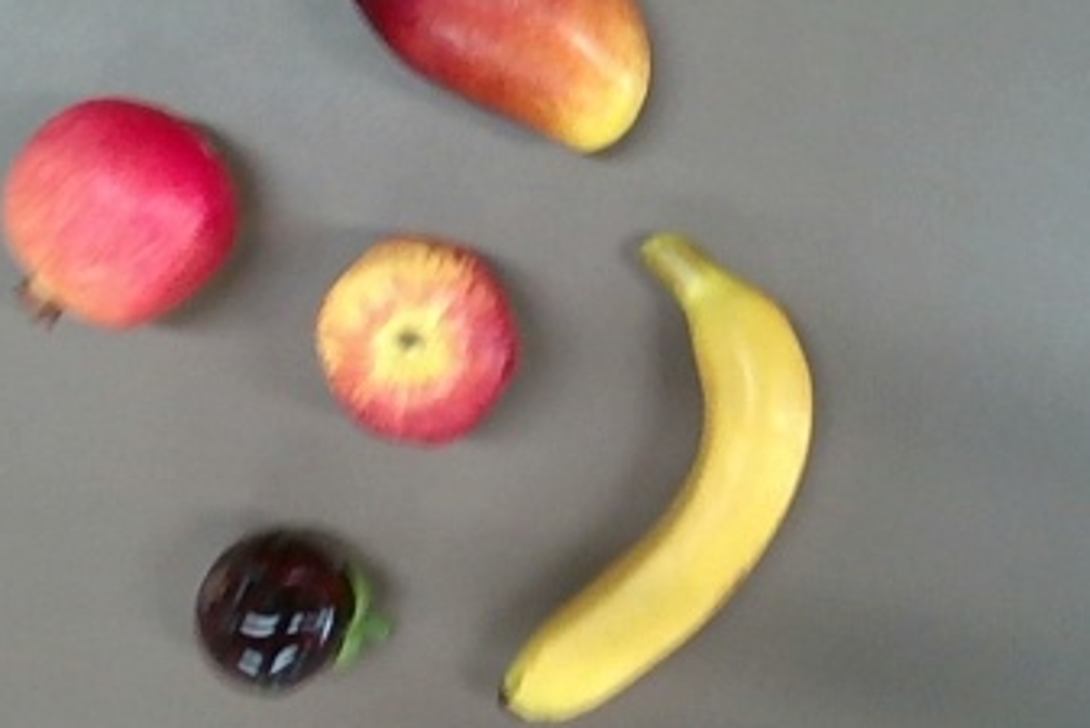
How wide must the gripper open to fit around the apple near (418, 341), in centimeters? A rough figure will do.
About 7 cm.
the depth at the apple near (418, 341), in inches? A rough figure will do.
About 17 in.
